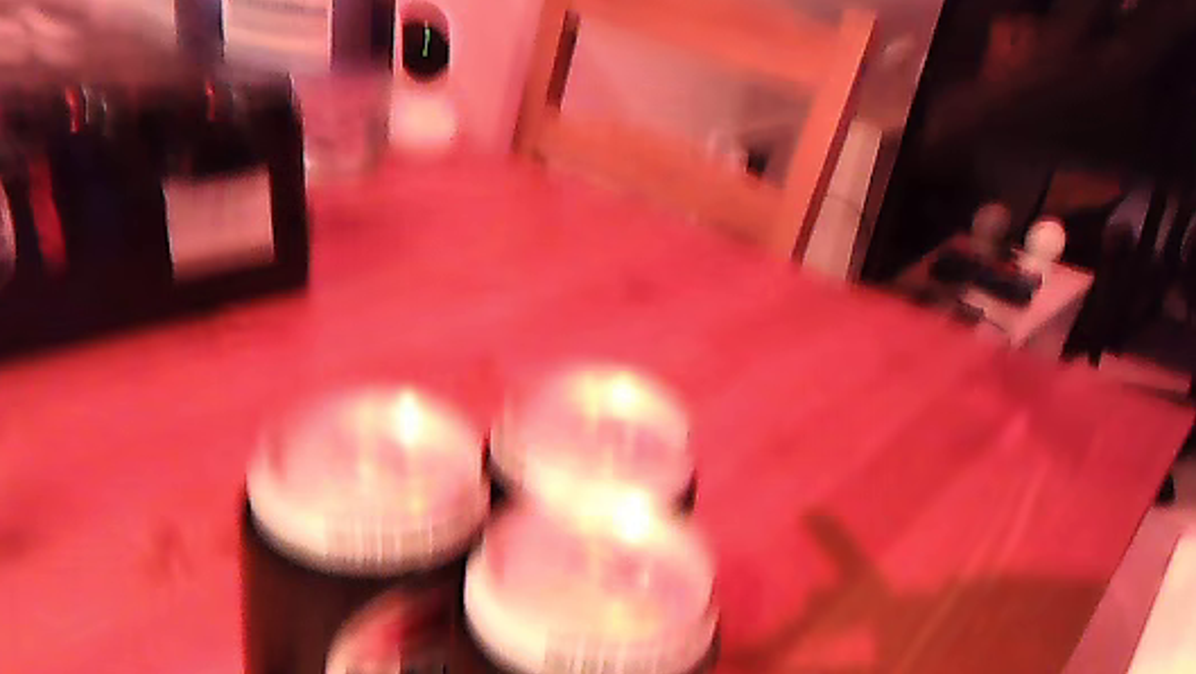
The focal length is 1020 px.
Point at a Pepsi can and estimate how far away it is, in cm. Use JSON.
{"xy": [595, 428], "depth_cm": 29.3}
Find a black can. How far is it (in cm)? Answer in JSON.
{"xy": [591, 598], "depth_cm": 22.6}
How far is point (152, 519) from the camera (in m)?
0.401
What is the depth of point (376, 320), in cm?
58.6
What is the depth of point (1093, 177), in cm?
33.2
